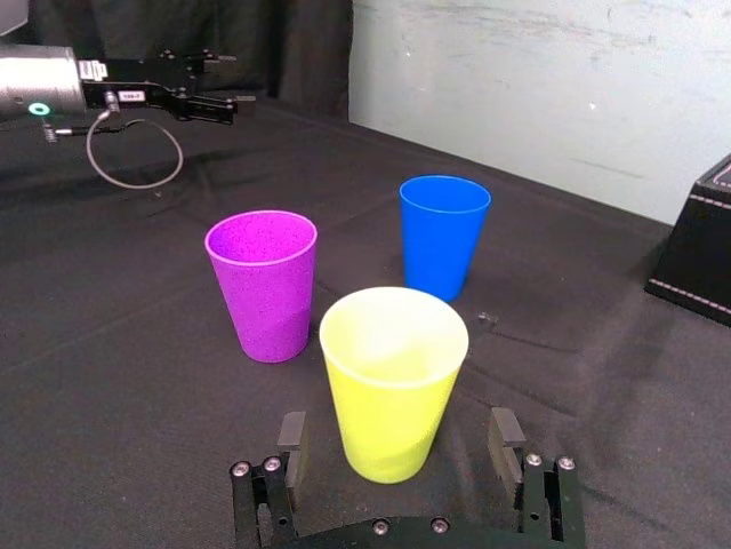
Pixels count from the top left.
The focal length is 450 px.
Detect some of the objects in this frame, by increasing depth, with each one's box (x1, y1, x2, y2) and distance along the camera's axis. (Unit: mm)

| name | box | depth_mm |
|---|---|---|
| yellow cup | [320, 287, 468, 484] | 229 |
| purple cup | [204, 210, 318, 363] | 234 |
| blue cup | [400, 175, 491, 301] | 292 |
| black leather box | [645, 154, 731, 326] | 335 |

